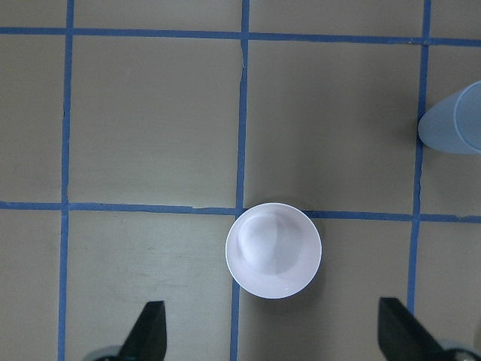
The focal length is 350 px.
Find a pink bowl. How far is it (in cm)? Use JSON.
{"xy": [273, 250], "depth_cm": 47.5}
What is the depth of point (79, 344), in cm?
48.3
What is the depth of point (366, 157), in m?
0.47
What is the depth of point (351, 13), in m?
0.47
